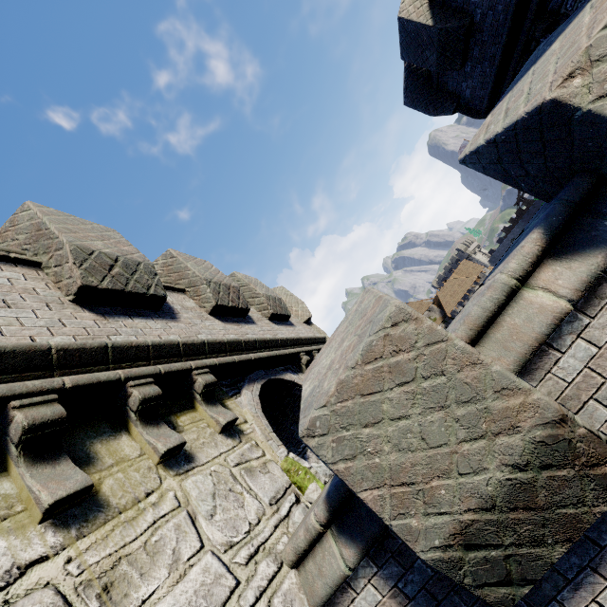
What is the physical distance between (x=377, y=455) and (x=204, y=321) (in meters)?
4.25

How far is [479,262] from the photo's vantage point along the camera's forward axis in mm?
65875

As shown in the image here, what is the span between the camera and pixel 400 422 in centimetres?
216

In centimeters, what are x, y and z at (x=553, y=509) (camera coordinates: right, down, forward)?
(159, 131, 193)

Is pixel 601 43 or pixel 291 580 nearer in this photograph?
pixel 601 43

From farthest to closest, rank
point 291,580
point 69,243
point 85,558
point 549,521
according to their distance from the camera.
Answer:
point 69,243 > point 291,580 > point 85,558 > point 549,521

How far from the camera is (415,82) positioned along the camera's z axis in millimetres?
10242

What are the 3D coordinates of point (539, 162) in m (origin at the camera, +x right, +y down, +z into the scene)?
(2.00, -1.19, 2.57)

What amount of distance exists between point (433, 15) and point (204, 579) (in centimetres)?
1137

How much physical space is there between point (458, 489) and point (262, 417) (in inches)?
128

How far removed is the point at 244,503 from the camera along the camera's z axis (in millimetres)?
3246

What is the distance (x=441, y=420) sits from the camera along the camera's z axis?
2.07 meters

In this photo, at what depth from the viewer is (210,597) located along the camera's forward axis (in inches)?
91.0

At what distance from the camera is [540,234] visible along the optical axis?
243cm

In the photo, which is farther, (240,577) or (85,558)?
(240,577)

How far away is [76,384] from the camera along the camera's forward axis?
109 inches

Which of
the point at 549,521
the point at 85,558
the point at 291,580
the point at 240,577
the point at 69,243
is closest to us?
the point at 549,521

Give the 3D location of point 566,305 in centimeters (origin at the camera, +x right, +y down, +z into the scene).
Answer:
(194, 2, 223)

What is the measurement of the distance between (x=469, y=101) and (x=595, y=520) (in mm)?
11484

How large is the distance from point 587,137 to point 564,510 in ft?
8.14

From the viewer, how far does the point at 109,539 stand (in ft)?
7.39

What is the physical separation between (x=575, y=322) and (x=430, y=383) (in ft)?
4.05

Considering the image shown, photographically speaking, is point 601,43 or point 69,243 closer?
point 601,43
